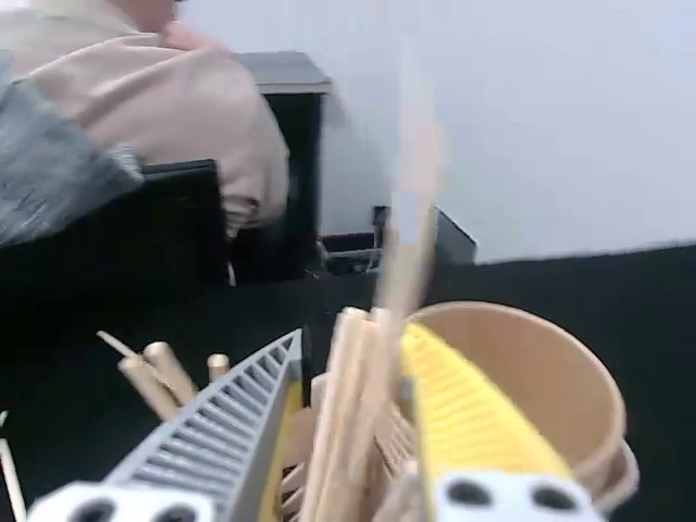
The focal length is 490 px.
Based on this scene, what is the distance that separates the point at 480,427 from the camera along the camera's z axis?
3.68 inches

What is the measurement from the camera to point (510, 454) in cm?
8.6

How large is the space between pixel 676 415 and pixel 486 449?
0.453 meters

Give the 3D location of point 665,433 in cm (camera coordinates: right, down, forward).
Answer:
(27.2, 15.0, 42.0)

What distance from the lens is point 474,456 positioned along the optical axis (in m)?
0.087

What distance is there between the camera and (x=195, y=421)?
0.307 feet

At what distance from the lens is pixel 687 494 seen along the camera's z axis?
1.199 ft

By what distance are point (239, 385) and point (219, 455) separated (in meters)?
0.023

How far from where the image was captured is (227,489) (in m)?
0.080

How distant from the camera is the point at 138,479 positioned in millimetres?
80

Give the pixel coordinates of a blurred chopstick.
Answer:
(396, 251)

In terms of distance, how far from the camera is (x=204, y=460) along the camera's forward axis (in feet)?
0.280

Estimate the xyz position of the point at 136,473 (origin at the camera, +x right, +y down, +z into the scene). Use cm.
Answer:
(-3.4, 3.5, 8.1)
